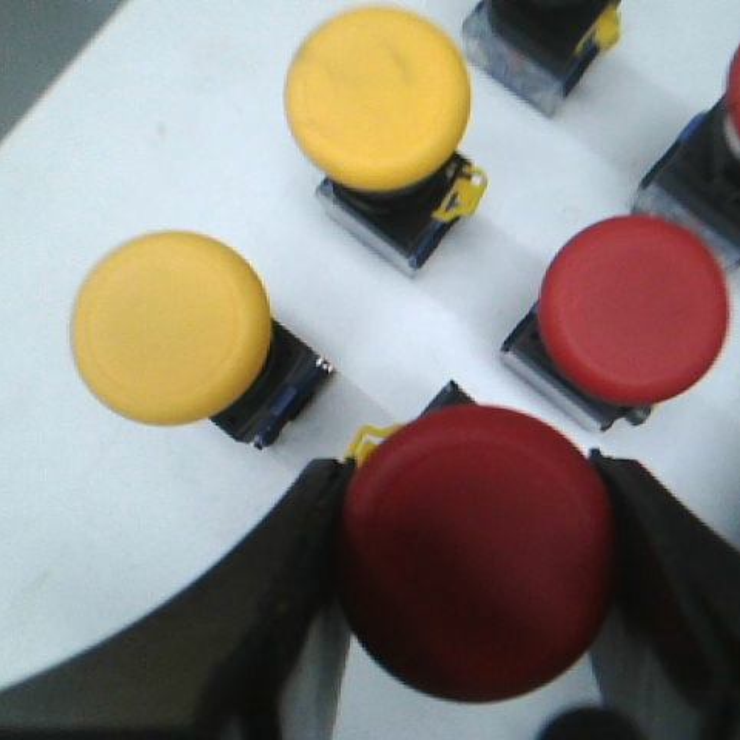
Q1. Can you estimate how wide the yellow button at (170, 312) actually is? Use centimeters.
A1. 3.8 cm

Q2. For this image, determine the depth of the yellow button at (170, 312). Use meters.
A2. 0.148 m

